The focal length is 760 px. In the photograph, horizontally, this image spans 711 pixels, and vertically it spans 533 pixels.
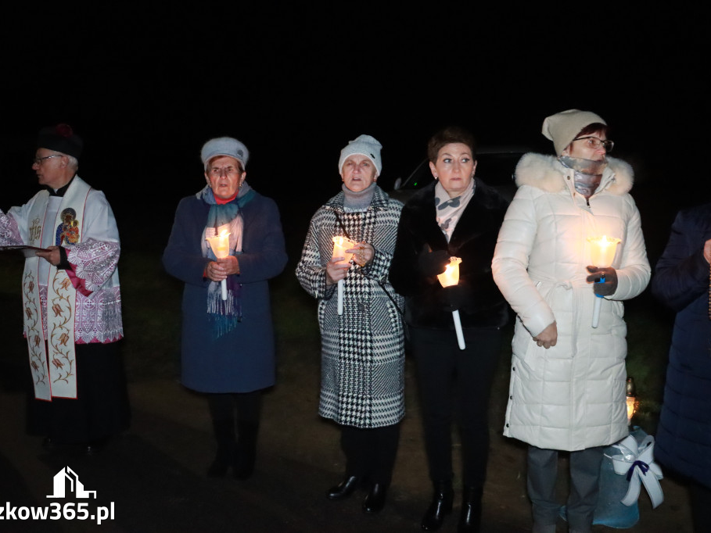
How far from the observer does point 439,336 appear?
4.34m

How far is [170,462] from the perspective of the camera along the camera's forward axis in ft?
18.1

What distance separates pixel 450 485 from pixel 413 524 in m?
0.32

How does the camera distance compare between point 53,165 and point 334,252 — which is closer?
point 334,252

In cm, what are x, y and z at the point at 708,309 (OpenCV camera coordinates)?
(169, 20, 368)

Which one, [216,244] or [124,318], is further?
[124,318]

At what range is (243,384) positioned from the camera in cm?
507

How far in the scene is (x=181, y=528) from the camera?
14.8 feet

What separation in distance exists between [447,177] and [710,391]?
173cm

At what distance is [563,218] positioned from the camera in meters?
3.91

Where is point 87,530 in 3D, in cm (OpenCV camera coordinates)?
(-160, 158, 453)

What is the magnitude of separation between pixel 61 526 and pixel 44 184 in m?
2.35

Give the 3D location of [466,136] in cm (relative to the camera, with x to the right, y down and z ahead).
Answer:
(63, -74, 432)

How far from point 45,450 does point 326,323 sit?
2523 millimetres

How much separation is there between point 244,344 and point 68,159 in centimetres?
184

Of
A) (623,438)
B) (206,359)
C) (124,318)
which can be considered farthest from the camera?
(124,318)

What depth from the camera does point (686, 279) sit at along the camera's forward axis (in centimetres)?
365

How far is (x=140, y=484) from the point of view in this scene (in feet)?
16.8

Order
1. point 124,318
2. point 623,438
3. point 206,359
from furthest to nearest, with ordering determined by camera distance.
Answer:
1. point 124,318
2. point 206,359
3. point 623,438

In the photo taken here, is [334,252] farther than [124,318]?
No

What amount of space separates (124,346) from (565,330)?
19.9 feet

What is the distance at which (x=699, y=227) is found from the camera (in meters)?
3.76

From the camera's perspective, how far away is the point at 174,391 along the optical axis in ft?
23.5
